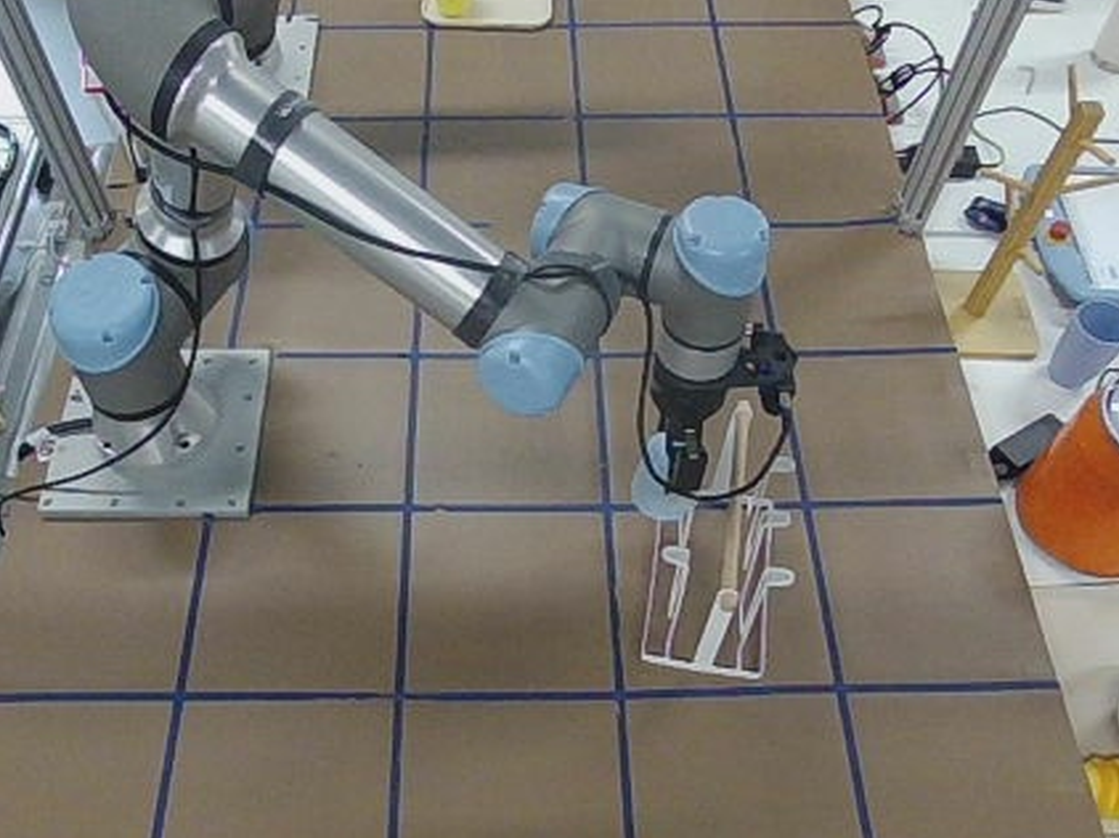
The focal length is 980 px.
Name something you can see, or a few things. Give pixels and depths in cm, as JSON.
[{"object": "black power adapter", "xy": [1003, 460], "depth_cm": 126.1}, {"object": "wooden mug tree stand", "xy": [995, 295], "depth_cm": 141.9}, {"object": "orange bucket with lid", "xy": [1115, 476], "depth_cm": 107.8}, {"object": "blue cup on desk", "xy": [1099, 330], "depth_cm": 130.8}]
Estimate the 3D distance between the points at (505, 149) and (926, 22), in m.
0.884
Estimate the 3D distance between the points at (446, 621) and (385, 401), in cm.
32.5
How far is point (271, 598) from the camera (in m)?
1.121
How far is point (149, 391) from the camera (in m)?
1.096
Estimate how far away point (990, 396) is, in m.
1.353
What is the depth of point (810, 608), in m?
1.108
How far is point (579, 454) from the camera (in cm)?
121.9
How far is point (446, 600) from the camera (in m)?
1.119
